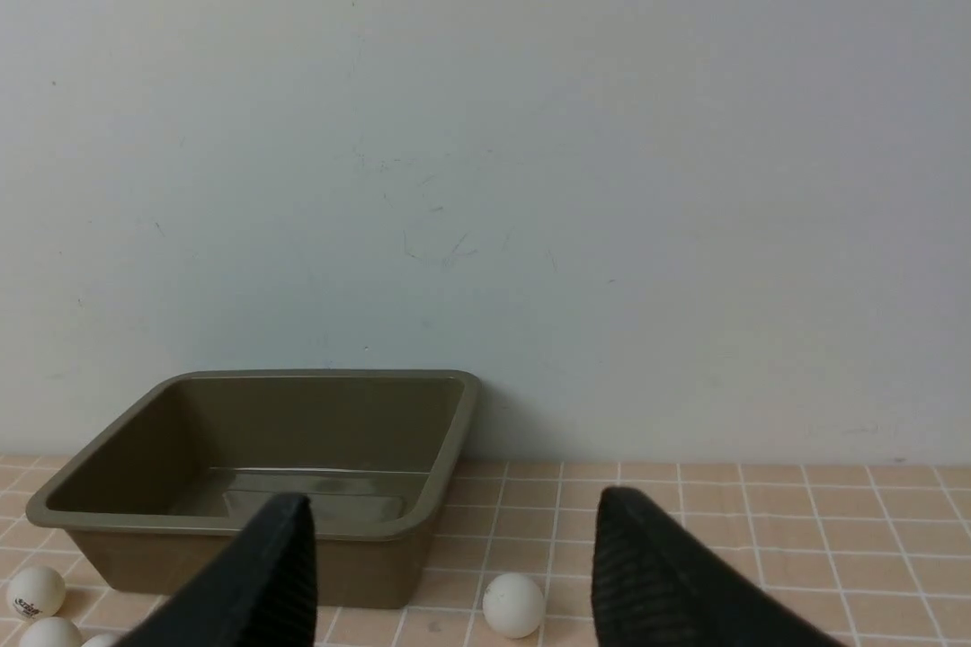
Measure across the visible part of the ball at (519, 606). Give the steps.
Actual size ~ 4.0 cm
Opposite edges: (482, 606), (544, 606)
Size in pixels = 544 - 482 = 62 px
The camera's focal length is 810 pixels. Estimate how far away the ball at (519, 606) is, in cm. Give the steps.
Distance from the camera = focal length * actual size / size in pixels = 810 * 4.0 / 62 = 52.3 cm
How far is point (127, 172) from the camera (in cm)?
69.6
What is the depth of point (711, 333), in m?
0.642
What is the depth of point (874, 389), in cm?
63.3
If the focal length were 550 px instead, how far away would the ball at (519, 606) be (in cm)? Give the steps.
Distance from the camera = focal length * actual size / size in pixels = 550 * 4.0 / 62 = 35.5 cm
